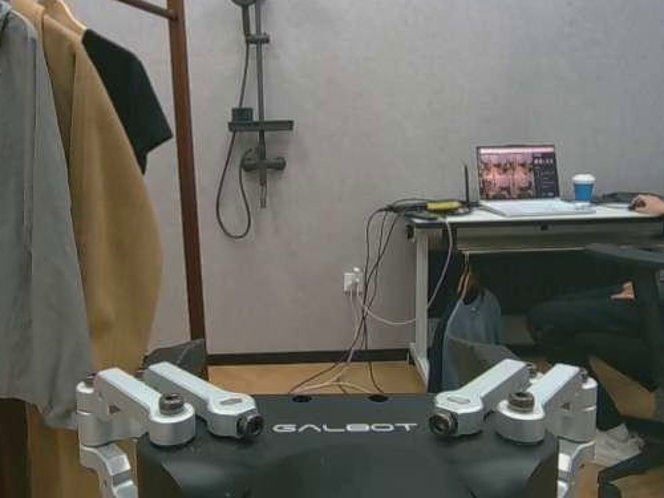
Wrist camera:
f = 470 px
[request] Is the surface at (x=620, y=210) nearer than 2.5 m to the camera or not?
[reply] Yes.
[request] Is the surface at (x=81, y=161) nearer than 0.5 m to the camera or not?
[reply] No.
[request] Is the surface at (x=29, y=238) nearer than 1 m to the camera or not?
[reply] Yes.
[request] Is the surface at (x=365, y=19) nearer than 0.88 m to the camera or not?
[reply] No.
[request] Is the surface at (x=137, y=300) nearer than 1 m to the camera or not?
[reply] Yes.
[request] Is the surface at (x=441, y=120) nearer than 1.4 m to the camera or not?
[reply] No.
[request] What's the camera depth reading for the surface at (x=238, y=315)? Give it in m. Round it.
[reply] 2.0
